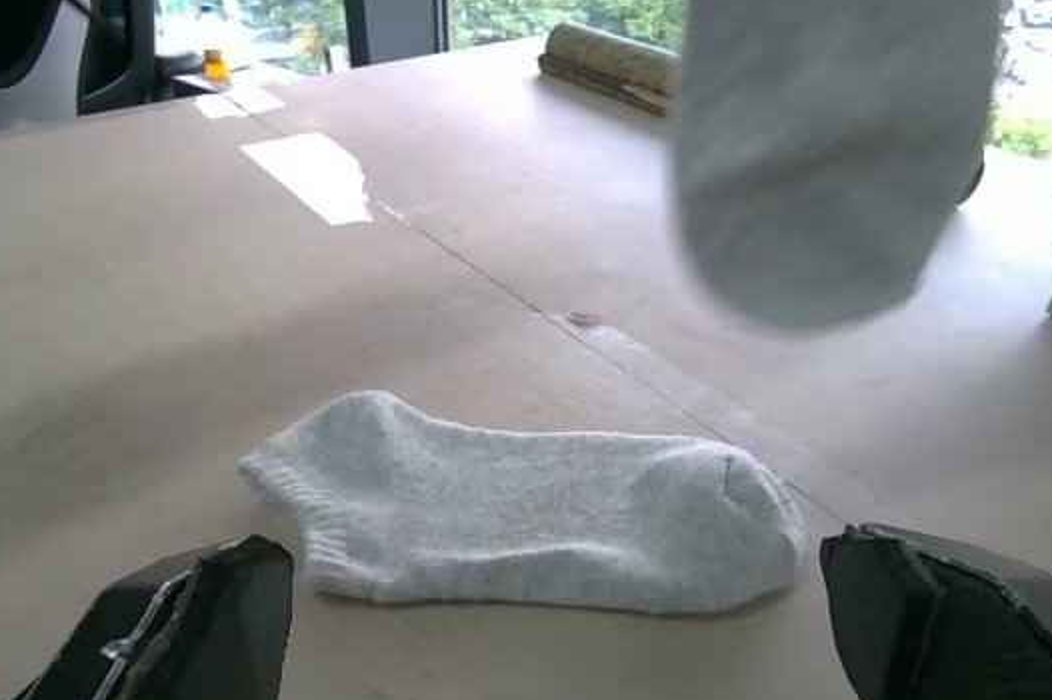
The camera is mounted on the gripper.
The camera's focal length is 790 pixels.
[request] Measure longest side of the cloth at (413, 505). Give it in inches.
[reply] 6.9 in
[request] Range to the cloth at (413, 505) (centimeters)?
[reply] 25.1 cm
